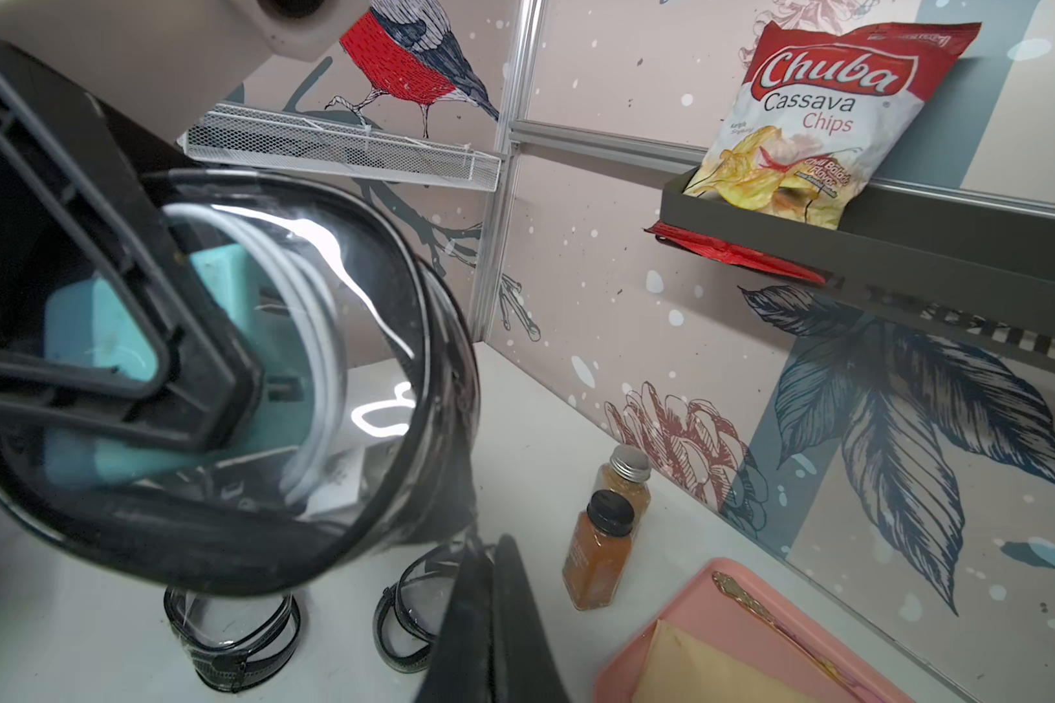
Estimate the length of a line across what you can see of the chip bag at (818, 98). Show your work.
Physical size ~ 17.7 cm
Opposite edges: (755, 52), (889, 150)
Size in the image = sqrt((889 - 755)**2 + (150 - 52)**2) = 166 px
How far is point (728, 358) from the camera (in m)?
0.612
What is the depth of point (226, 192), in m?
0.091
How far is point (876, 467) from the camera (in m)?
0.500
